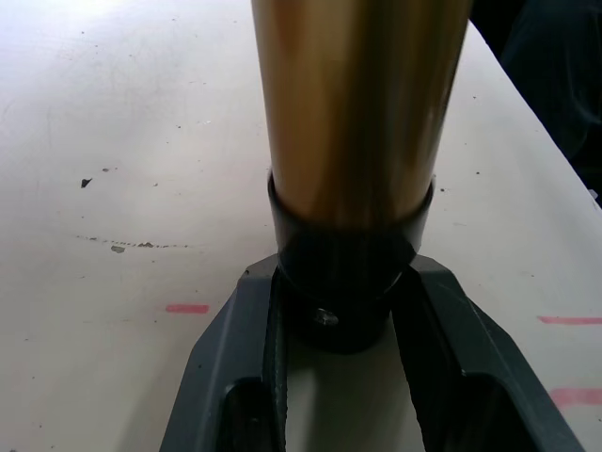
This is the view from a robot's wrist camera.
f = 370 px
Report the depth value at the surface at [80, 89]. Roughly 169 millimeters.
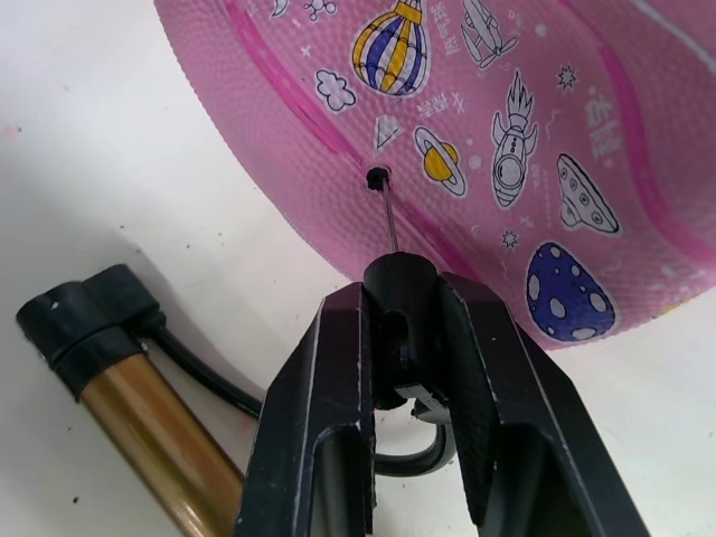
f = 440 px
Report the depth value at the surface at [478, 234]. Roughly 114 millimeters.
